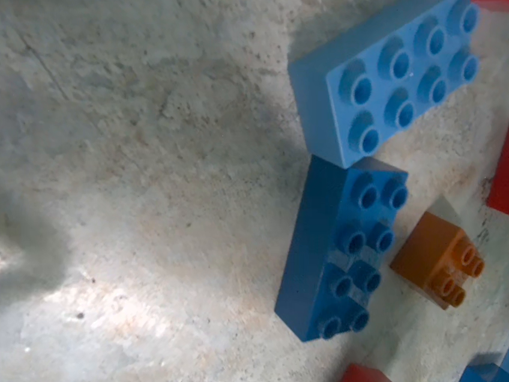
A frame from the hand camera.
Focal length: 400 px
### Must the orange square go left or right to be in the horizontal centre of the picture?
Left

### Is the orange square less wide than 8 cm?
Yes

